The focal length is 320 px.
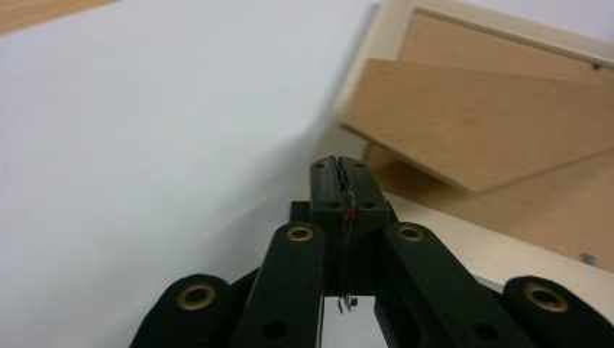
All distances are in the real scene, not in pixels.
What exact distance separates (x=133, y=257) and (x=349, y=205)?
0.347 ft

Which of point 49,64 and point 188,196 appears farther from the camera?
point 49,64

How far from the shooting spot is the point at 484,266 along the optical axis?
0.403ft

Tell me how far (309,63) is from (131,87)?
112mm

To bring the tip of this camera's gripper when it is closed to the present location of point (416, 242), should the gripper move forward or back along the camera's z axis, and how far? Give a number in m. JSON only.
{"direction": "back", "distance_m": 0.043}

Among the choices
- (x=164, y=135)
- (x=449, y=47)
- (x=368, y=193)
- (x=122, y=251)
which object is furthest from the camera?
(x=449, y=47)

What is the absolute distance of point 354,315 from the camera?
0.129 m

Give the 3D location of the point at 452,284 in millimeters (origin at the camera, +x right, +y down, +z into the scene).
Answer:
(27, 20, 58)

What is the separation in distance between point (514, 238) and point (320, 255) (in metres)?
0.118

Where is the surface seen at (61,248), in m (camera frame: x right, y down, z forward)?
(-0.107, 0.032, 0.136)

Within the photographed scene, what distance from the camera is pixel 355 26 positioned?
9.33 inches

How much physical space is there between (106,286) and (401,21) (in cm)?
23.0

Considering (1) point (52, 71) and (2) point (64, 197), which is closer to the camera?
(2) point (64, 197)

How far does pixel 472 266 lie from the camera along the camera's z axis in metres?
0.123

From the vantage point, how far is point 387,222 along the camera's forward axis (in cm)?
7.9

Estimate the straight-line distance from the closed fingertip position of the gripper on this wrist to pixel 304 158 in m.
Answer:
0.061

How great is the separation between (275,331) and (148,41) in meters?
0.221

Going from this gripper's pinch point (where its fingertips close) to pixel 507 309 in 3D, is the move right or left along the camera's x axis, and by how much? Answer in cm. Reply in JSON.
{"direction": "right", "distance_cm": 2.8}

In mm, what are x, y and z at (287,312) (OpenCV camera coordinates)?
(-3, 23, 52)

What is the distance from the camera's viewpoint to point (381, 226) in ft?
0.258

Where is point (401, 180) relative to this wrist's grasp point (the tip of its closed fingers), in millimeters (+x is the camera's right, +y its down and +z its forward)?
(36, -4, 39)

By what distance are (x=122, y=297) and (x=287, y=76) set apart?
150mm

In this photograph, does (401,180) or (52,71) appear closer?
(401,180)

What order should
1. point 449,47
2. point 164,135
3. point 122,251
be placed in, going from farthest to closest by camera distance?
1. point 449,47
2. point 164,135
3. point 122,251

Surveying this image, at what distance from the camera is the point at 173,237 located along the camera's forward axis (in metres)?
0.142

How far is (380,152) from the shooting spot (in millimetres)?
160

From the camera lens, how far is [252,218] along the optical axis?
151mm
